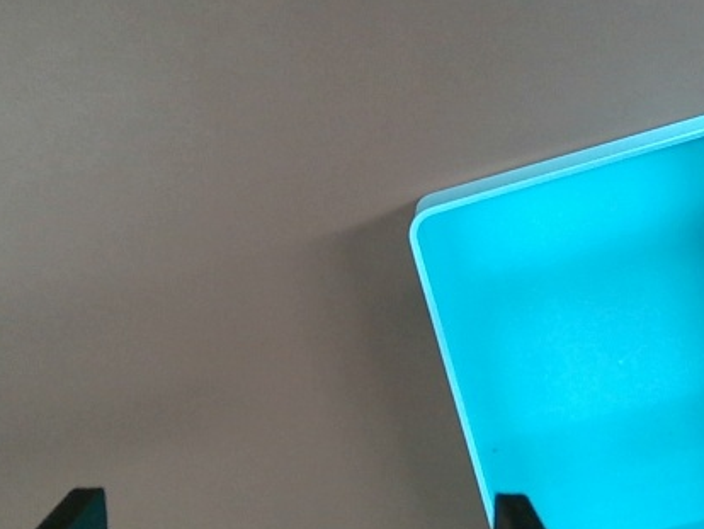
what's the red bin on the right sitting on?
the bin on the right is actually bright blue, not red, and it's sitting on a plain greyish-brown surface.
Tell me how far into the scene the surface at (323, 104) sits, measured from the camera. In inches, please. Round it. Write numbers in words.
seventeen inches
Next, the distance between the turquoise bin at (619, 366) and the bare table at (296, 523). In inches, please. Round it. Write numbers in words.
eleven inches
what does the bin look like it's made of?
it looks like it's made of plastic.
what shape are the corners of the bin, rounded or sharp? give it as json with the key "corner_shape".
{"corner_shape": "rounded"}
